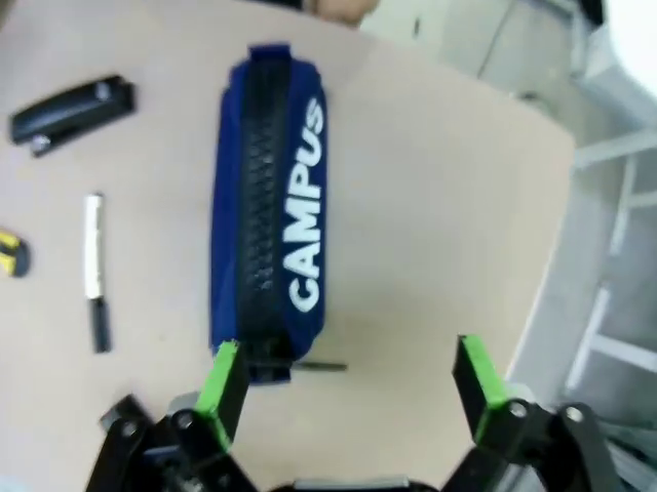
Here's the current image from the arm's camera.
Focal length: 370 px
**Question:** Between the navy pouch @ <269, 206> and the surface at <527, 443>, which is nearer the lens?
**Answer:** The surface at <527, 443>

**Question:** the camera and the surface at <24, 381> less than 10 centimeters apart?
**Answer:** No

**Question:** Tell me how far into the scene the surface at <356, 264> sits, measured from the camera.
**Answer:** 29.3 centimeters

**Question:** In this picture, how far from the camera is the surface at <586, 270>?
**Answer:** 121.3 centimeters

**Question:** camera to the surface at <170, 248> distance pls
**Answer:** 28.5 centimeters

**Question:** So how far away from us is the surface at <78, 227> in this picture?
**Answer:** 28.0 centimeters

